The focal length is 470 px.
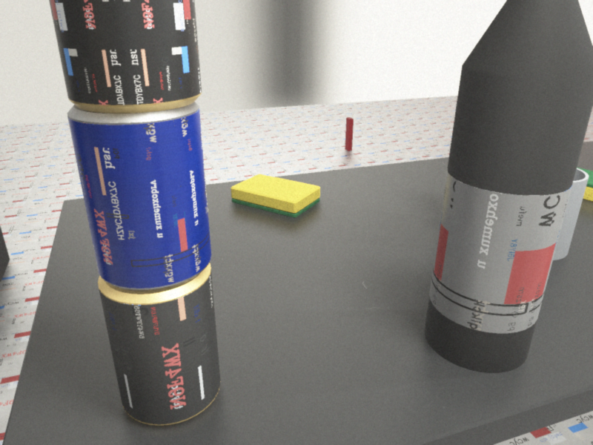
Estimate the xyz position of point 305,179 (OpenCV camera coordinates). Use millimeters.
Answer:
(15, -75, 814)

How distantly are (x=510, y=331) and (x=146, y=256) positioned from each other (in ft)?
0.913

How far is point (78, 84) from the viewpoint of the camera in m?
0.244

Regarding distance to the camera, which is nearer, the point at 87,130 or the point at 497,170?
the point at 87,130

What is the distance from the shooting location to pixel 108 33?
0.750 feet

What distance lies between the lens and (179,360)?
314 mm

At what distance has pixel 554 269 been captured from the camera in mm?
537

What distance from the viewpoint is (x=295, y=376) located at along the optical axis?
0.382m

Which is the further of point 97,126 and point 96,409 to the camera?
point 96,409

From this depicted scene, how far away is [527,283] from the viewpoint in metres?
0.352

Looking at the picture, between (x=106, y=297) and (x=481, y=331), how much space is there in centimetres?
27.7

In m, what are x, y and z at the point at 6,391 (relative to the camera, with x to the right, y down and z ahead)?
(-0.816, 0.474, 1.332)

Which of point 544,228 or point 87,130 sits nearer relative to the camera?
point 87,130

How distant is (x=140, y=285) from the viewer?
11.30 inches

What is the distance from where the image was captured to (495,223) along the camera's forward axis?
13.17 inches

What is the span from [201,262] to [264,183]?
1.390 feet

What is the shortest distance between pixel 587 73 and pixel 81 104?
0.977 feet
